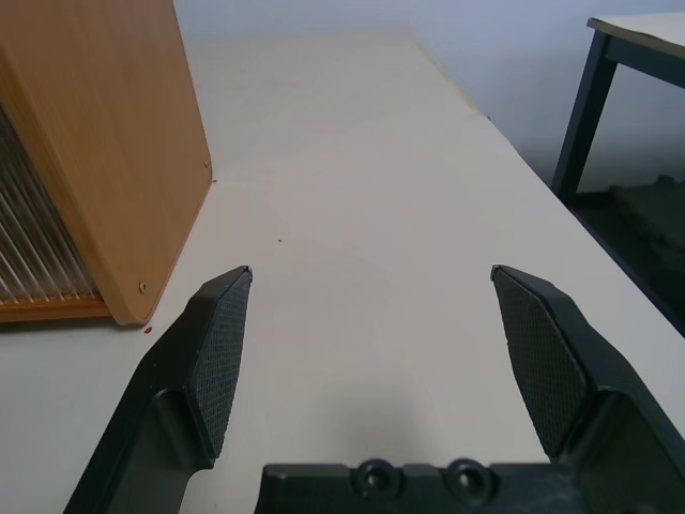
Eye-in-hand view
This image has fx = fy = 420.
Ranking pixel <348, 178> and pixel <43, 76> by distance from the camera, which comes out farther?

pixel <348, 178>

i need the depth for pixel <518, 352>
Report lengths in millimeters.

93

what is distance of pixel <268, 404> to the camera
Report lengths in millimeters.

174

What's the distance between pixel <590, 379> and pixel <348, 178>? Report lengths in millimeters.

269

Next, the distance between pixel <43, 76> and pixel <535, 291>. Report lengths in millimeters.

168

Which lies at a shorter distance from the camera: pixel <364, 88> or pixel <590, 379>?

pixel <590, 379>

